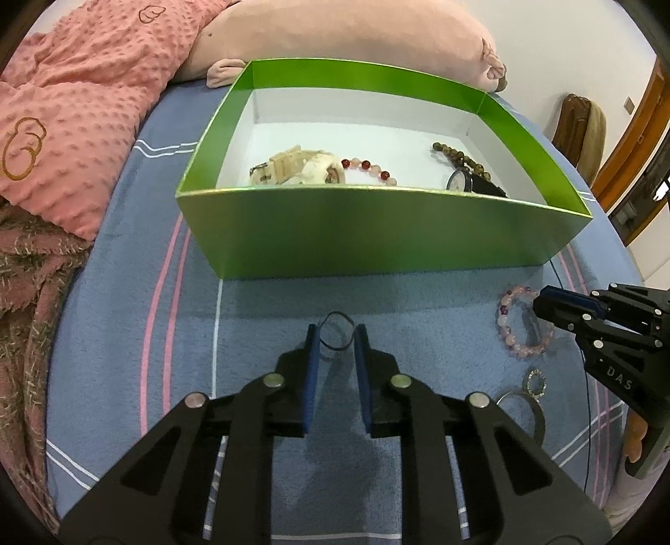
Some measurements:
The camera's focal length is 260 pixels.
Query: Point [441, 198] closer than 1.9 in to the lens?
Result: no
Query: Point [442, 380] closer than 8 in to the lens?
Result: yes
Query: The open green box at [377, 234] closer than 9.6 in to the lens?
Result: yes
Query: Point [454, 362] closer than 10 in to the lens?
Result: yes
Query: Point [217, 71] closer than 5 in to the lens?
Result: no
